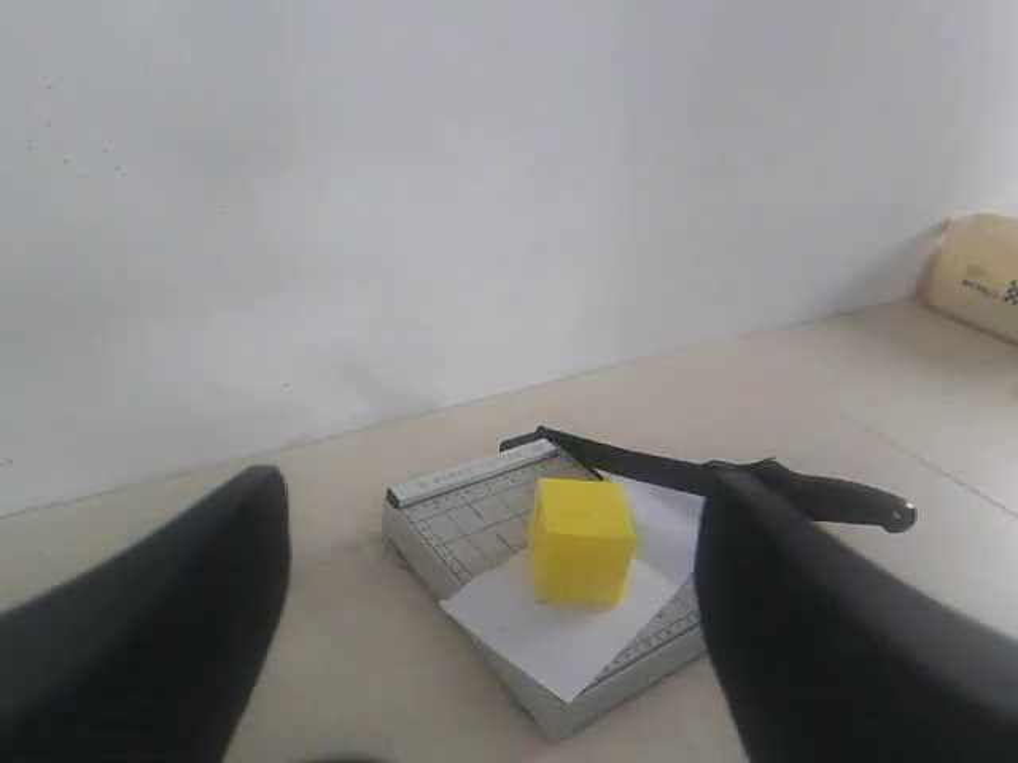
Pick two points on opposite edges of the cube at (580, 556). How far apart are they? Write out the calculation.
Real span ≈ 8.6 cm
Edge pixels: (575, 605), (588, 481)
Span in the image = √((588 - 575)² + (605 - 481)²) = 125 px
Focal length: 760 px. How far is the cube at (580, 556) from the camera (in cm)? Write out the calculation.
Depth = focal length · real span / span in the image = 760 · 8.6 / 125 = 52.3 cm
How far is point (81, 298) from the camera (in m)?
0.551
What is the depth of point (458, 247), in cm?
71.8
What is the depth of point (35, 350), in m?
0.549
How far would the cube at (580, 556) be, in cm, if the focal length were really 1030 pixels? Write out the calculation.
Depth = focal length · real span / span in the image = 1030 · 8.6 / 125 = 70.9 cm
